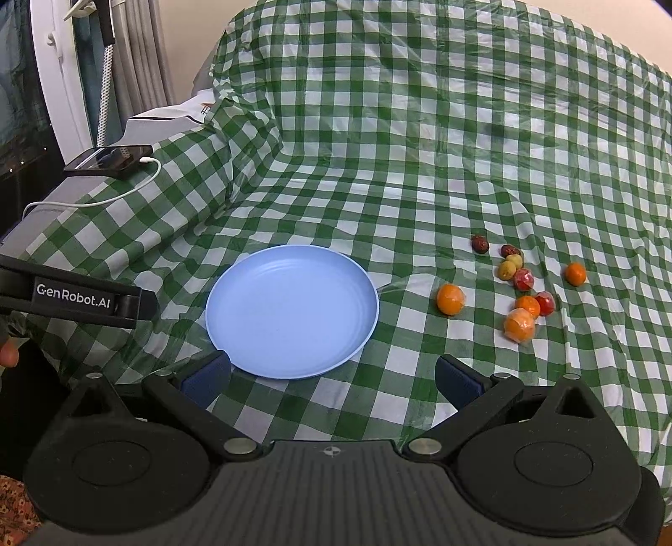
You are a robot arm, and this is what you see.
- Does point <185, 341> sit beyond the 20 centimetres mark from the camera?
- Yes
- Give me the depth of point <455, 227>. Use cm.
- About 48.6 centimetres
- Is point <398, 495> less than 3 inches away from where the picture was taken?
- Yes
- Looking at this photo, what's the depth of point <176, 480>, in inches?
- About 1.6 inches
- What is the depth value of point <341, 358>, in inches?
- About 12.1 inches
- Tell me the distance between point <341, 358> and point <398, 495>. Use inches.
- About 10.5 inches
